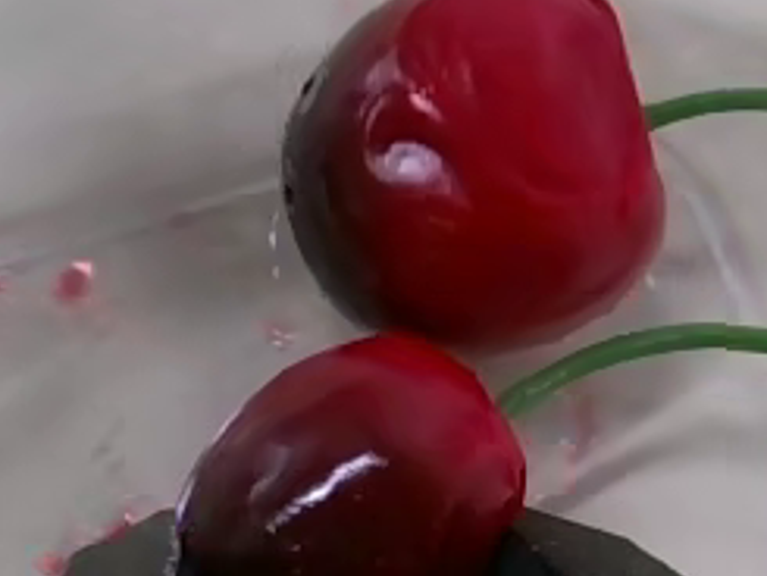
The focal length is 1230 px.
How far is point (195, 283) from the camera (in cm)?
12.2
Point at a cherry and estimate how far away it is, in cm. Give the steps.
Position in the image: (471, 192)
Edge pixels: (289, 214), (642, 116)
Apparent size = √((642 − 289)² + (214 − 116)²) = 366 px
Real size ≈ 3.0 cm
Depth = focal length × real size ÷ apparent size = 1230 × 3.0 ÷ 366 = 10.1 cm
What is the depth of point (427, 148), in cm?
9.6
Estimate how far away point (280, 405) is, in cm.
9.4
